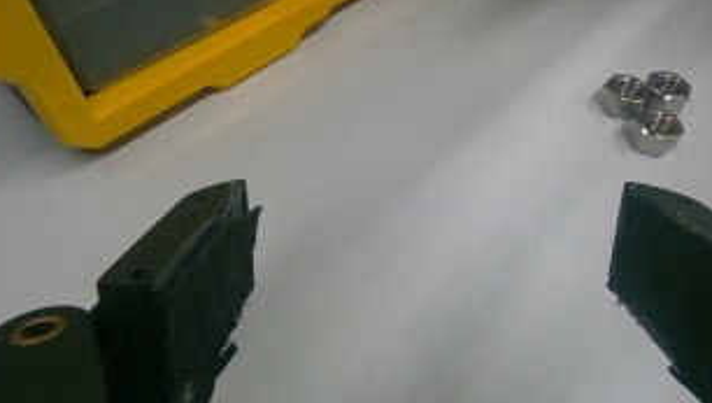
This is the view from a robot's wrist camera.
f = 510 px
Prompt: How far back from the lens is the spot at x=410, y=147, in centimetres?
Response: 24.0cm

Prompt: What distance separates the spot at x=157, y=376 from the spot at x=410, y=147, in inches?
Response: 7.3in

